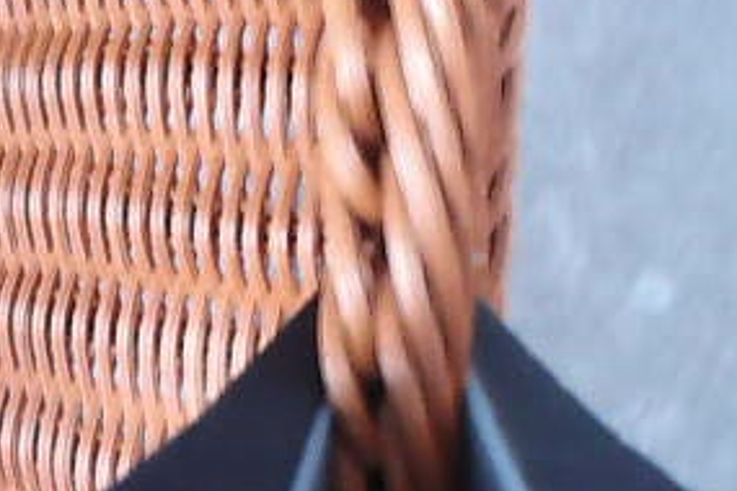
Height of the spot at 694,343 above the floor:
0 cm
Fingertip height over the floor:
21 cm
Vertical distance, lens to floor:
34 cm
